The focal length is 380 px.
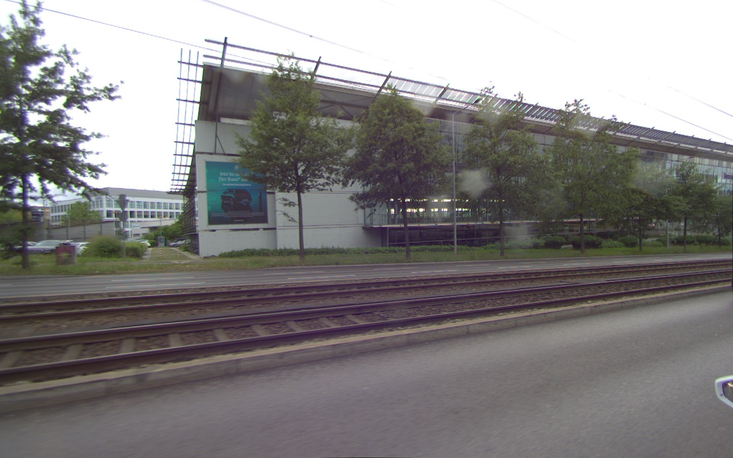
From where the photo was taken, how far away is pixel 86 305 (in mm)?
8063

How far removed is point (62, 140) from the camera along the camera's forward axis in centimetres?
1753

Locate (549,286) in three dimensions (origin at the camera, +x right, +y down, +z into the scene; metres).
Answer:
(5.21, 1.52, 10.89)

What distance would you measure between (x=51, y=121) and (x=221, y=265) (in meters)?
10.4

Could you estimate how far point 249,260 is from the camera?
73.2 feet

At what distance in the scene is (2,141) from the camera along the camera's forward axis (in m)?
15.8

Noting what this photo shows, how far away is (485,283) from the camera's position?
12104 mm

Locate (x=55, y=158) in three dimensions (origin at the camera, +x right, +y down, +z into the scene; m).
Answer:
(-16.20, -3.62, 19.45)

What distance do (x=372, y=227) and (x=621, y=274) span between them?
30.8 meters

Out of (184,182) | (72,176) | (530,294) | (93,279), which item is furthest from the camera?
(184,182)

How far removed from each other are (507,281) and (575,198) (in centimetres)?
2624

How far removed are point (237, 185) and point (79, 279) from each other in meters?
24.3

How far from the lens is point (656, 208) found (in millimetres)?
42759

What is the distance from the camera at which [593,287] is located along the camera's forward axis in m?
11.2

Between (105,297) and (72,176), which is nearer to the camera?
(105,297)

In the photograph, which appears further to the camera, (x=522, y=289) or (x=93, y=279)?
(x=93, y=279)

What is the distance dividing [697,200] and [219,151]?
5834cm

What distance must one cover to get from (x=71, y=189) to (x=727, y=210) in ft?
252

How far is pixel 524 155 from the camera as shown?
28933mm

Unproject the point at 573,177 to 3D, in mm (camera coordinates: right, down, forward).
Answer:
(19124, -4851, 35180)

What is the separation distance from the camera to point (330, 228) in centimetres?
4124

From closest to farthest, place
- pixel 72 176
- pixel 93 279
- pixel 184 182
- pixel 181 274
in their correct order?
pixel 93 279 < pixel 181 274 < pixel 72 176 < pixel 184 182
